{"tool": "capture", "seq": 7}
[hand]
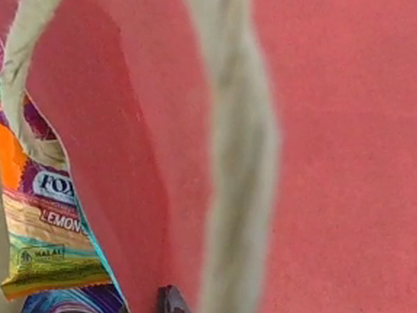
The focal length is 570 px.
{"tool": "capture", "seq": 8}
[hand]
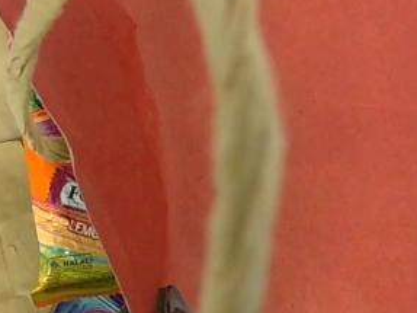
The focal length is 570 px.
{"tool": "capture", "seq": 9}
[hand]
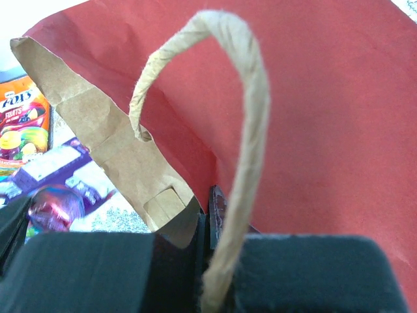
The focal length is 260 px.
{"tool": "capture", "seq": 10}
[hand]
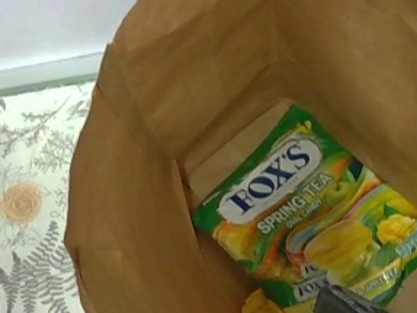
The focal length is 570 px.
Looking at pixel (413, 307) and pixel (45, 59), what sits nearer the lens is pixel (413, 307).
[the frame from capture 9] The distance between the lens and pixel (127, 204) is 368 millimetres.
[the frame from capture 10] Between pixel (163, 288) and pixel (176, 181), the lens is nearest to pixel (163, 288).
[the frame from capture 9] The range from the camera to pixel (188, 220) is 92 millimetres.
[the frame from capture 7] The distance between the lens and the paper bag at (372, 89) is 294 millimetres.
